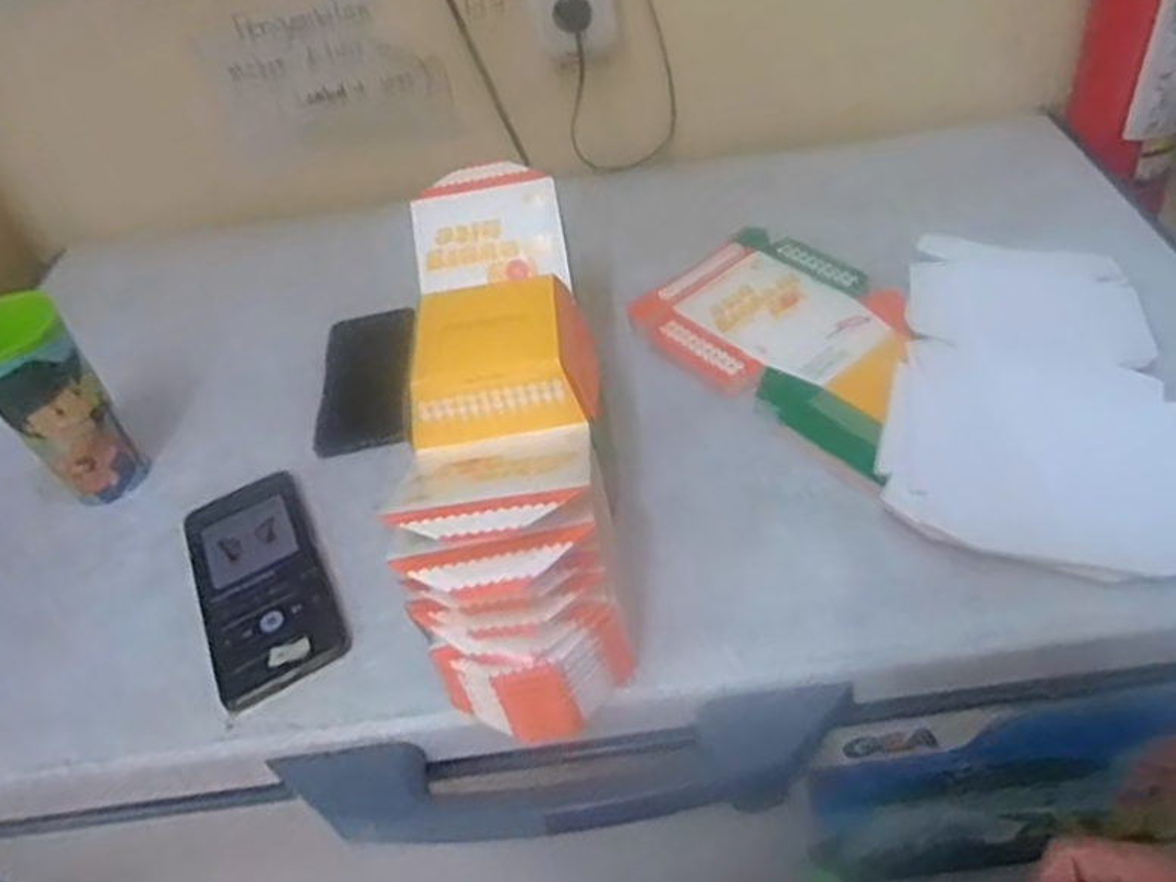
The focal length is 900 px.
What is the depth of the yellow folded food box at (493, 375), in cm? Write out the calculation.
Edges: (409, 377), (600, 377)
Physical size: about 12.1 cm
Apparent size = 600 - 409 = 191 px
Distance = focal length * physical size / apparent size = 900 * 12.1 / 191 = 57.0 cm
